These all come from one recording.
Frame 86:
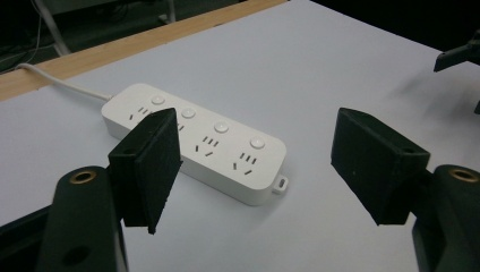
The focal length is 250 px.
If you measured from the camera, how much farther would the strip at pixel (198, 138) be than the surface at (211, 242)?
~3.7 cm.

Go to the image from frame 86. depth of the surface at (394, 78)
~40.9 cm.

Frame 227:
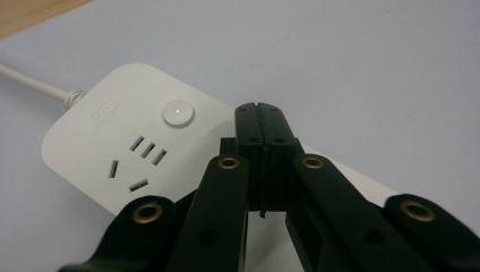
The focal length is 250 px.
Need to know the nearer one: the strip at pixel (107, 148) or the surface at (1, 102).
The strip at pixel (107, 148).

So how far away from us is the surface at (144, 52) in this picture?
~17.9 cm.

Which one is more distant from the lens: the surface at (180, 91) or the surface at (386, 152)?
The surface at (386, 152).

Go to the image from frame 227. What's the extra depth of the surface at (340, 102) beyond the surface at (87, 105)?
~4.6 cm.

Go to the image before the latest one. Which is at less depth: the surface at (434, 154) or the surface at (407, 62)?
The surface at (434, 154).

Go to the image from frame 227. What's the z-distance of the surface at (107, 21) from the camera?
~19.2 cm.

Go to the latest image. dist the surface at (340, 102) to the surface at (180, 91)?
~10.5 cm.

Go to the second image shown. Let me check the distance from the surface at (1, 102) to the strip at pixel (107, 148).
~10.7 cm.

